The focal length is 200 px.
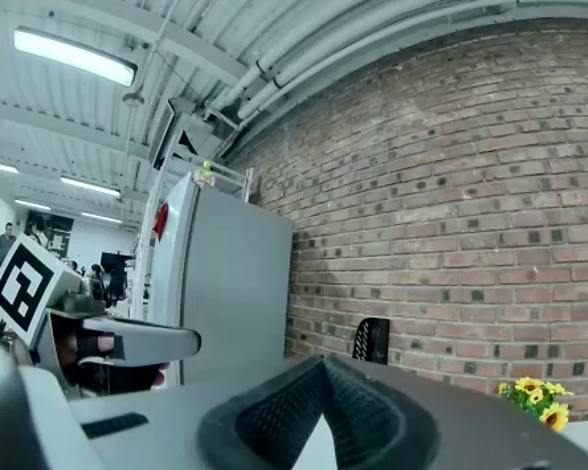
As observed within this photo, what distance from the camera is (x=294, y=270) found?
1052 mm

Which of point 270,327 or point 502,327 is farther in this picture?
point 270,327

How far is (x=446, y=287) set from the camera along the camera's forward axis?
0.524 m

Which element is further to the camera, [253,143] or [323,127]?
[253,143]

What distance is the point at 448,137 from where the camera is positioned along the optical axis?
62.2 cm

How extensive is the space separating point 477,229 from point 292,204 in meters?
0.938

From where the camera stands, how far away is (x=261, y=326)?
0.819 m

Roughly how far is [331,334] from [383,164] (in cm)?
78.8

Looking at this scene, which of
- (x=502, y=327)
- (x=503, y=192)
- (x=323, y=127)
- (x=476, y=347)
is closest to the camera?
(x=502, y=327)

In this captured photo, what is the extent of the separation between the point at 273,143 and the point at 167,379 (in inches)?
62.96

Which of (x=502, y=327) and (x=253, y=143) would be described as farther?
(x=253, y=143)

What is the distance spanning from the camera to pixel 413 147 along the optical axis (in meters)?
0.723

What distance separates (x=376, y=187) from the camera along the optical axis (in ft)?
2.667

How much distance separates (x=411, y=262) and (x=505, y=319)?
0.367m

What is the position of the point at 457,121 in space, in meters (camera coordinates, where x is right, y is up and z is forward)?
(0.632, 0.485, 0.601)

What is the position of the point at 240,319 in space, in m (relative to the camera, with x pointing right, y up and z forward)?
(-0.223, -0.336, 0.759)

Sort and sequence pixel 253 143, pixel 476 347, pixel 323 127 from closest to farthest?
pixel 476 347 → pixel 323 127 → pixel 253 143

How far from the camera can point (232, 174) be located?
1489mm

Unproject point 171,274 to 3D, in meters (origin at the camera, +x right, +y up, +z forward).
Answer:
(-0.400, -0.119, 0.603)

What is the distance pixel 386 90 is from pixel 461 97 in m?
0.405

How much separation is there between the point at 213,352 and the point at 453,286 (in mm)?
879

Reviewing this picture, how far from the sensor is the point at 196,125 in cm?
176.4

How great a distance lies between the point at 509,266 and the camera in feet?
1.299
